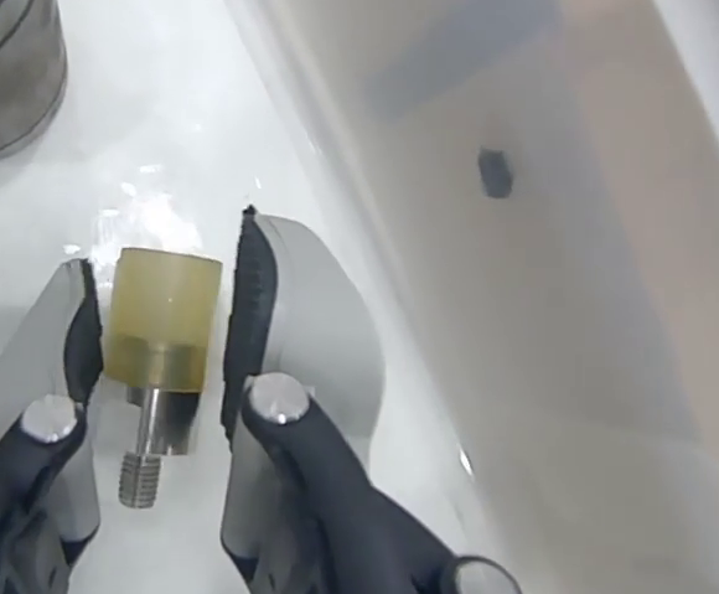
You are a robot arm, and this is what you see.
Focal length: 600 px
(1) i need the depth for the spot at pixel (362, 234)
Answer in inches.
Solution: 6.6
(2) Looking at this photo, what's the depth of the spot at pixel (224, 50), in inches?
Solution: 6.0
(3) Range to the spot at pixel (382, 448), in inches?
Solution: 6.7
(4) Depth reading at the spot at pixel (485, 479), in inches?
Solution: 7.0
(5) Give me the depth of the spot at pixel (697, 65). Answer in inches.
Solution: 3.6
